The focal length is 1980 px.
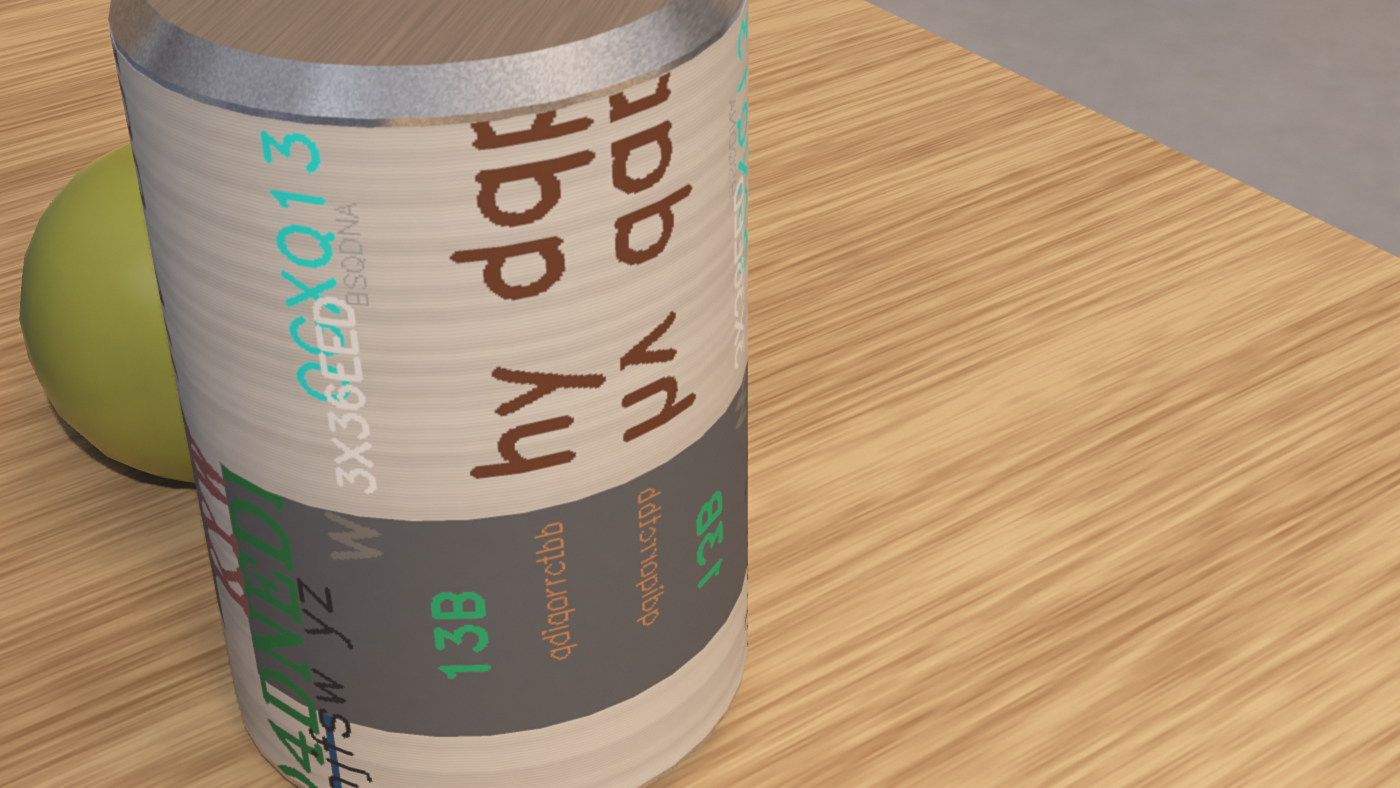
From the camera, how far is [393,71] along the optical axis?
20.2 centimetres

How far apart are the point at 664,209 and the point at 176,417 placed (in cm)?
11.4

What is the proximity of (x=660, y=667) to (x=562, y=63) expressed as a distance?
0.086 m

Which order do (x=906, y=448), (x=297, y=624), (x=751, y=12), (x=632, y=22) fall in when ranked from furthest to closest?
(x=751, y=12)
(x=906, y=448)
(x=297, y=624)
(x=632, y=22)

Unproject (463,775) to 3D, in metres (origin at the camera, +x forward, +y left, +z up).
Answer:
(0.251, 0.030, -0.049)

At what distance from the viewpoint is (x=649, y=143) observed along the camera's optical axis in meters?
0.214

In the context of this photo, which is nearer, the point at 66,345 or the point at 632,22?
the point at 632,22

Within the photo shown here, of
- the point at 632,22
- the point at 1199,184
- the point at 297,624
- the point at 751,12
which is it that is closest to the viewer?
the point at 632,22

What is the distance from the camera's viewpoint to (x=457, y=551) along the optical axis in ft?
0.760

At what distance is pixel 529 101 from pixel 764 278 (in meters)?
0.183

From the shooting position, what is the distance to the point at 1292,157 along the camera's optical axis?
6.174ft

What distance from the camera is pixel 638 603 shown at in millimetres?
246

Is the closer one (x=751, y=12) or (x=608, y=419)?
(x=608, y=419)

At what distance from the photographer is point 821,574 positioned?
0.307 m

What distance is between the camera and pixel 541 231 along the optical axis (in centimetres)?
21.1

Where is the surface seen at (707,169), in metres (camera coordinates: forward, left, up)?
(0.225, -0.001, 0.026)

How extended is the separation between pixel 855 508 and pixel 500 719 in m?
0.093

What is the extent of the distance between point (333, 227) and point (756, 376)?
15.5 centimetres

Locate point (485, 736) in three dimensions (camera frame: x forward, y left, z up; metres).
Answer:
(0.248, 0.027, -0.043)

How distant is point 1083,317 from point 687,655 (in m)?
0.142

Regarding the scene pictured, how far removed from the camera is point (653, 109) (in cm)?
21.2

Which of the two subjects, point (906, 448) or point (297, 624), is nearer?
point (297, 624)

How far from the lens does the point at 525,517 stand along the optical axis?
0.230 metres
